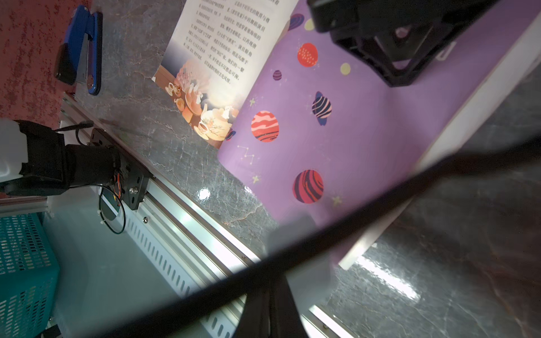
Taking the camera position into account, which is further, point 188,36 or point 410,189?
point 188,36

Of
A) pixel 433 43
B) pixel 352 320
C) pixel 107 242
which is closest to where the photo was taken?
pixel 433 43

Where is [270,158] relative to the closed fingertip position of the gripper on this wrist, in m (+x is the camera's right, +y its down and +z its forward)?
(0.002, -0.058, 0.083)

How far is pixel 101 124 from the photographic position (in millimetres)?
397

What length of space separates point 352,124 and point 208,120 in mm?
158

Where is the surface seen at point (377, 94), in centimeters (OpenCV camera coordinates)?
(8.3, -5.0, 14.2)

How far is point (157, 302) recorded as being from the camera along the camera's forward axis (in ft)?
0.981

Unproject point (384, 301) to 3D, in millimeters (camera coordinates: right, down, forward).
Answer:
(100, 107, 161)

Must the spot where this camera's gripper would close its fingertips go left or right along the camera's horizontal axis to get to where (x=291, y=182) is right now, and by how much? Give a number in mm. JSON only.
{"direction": "right", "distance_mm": 21}

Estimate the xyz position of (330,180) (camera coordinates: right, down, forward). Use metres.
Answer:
(0.053, 0.011, 0.160)

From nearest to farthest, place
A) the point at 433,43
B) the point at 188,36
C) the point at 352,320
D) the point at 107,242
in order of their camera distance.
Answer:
the point at 433,43 < the point at 352,320 < the point at 188,36 < the point at 107,242

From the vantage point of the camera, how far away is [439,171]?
0.473 ft

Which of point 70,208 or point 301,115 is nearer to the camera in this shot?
point 301,115

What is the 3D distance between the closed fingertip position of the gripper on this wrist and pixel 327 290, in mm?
121

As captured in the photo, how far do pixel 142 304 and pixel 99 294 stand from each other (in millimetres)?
156

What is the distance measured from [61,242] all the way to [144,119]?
435mm

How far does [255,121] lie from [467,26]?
0.463 ft

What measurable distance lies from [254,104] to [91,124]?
420mm

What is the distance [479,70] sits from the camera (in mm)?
132

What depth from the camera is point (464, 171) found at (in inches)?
5.45

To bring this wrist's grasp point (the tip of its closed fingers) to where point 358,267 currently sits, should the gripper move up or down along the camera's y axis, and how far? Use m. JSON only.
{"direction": "down", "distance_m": 0.034}

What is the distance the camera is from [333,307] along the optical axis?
0.181m

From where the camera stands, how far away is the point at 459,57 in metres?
0.135

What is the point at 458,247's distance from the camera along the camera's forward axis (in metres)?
0.140

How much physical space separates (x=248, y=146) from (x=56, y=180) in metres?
0.272

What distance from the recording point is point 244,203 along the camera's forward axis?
0.750ft

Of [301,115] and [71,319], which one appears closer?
[301,115]
